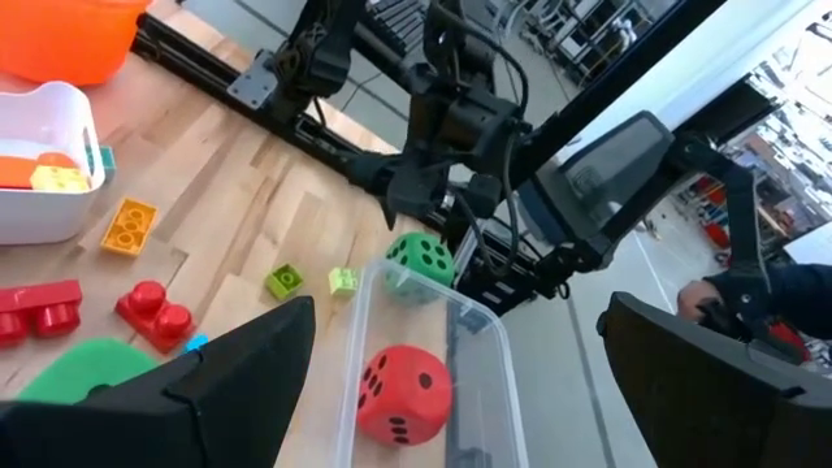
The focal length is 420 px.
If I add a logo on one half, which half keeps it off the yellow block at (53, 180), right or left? Right.
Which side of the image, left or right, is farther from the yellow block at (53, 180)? Right.
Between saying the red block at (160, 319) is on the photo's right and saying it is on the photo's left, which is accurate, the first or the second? The second.
